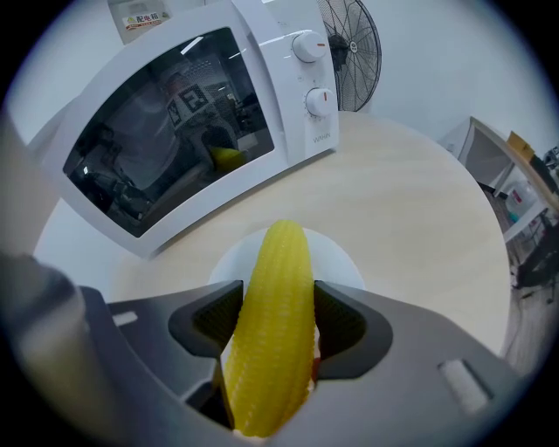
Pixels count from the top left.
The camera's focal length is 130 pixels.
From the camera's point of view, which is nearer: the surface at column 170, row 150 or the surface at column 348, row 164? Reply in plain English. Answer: The surface at column 170, row 150 is closer.
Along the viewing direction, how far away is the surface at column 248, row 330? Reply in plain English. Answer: It's 6.3 cm away.
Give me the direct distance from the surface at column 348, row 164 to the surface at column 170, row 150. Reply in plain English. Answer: Estimated: 26.3 cm.
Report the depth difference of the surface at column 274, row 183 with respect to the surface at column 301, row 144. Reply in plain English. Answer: by 4.0 cm
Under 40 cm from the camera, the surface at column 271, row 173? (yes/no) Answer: yes
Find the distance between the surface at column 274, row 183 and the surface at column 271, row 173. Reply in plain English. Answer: It's about 2.4 cm.
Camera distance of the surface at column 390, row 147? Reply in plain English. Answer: It's about 20.6 cm away.
